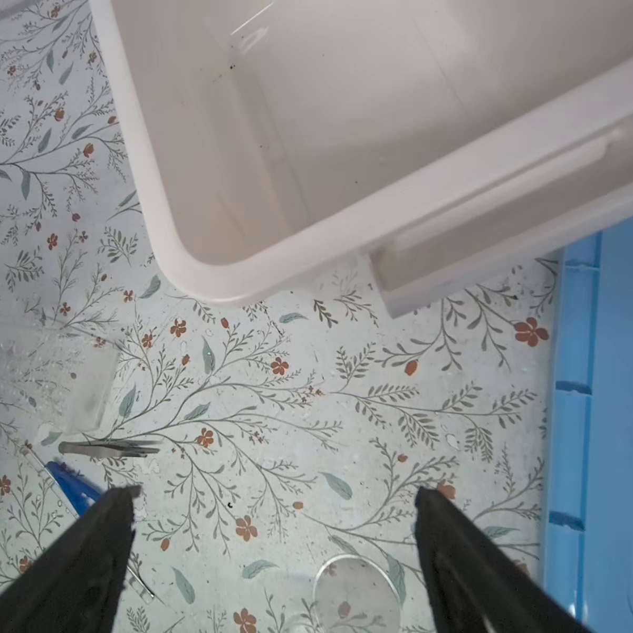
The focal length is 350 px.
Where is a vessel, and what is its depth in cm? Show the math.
Position in the image: (355, 595)
Edge pixels: (313, 593), (397, 593)
Apparent size = 397 - 313 = 84 px
True size ≈ 6.0 cm
Distance from the camera = focal length × true size / apparent size = 350 × 6.0 / 84 = 25.0 cm
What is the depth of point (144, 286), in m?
0.35
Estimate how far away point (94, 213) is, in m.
0.39
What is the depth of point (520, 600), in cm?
6.0
